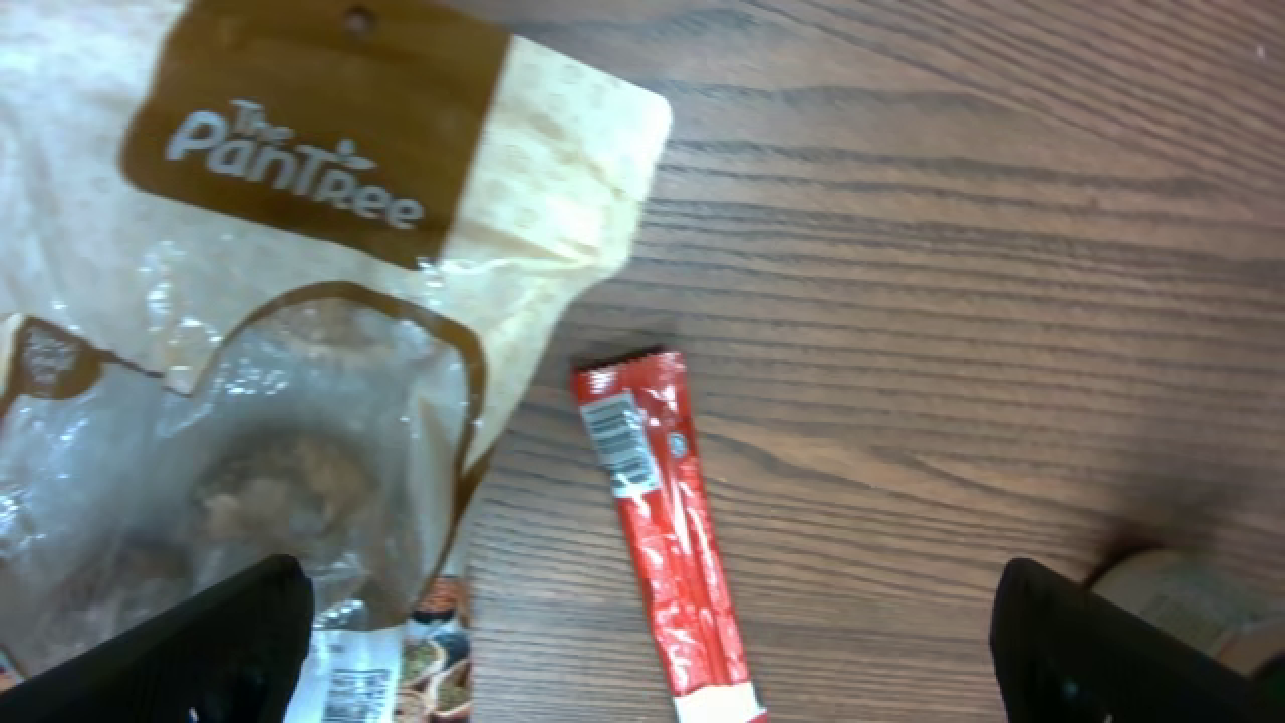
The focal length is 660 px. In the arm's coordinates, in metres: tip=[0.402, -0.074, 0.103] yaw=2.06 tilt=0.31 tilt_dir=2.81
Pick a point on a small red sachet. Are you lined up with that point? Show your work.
Small red sachet: at (631, 392)
Going straight down, the gripper lands at: (558, 387)
Gap right in the picture ≈ 0.020 m
Gap up in the picture ≈ -0.001 m
Picture right, in the arm's axes = (cos(yaw), sin(yaw)) = (cos(2.06), sin(2.06)) = (-0.470, 0.883)
Picture up, in the arm's axes = (-sin(yaw), cos(yaw)) = (-0.883, -0.470)
Move = gap right × picture right + gap up × picture up = 0.020 × (-0.470, 0.883) + (-0.001) × (-0.883, -0.470) = (-0.009, 0.018) m
Target = tip + move = (0.402, -0.074) + (-0.009, 0.018) = (0.393, -0.056) m
Length of the move = √((-0.009)² + 0.018²) = 0.02012 m
Lined up (within 0.02 m)? 0.02012 ≥ 0.02, so no
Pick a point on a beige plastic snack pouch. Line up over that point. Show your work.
Beige plastic snack pouch: at (324, 181)
Going straight down, the gripper lands at: (558, 387)
Gap right in the picture ≈ -0.054 m
Gap up in the picture ≈ 0.060 m
Picture right, in the arm's axes = (cos(yaw), sin(yaw)) = (cos(2.06), sin(2.06)) = (-0.470, 0.883)
Picture up, in the arm's axes = (-sin(yaw), cos(yaw)) = (-0.883, -0.470)
Move = gap right × picture right + gap up × picture up = -0.054 × (-0.470, 0.883) + 0.060 × (-0.883, -0.470) = (-0.028, -0.076) m
Target = tip + move = (0.402, -0.074) + (-0.028, -0.076) = (0.374, -0.150) m
Length of the move = √((-0.028)² + (-0.076)²) = 0.081 m
Lined up already (within 0.02 m)? 0.081 ≥ 0.02, so no
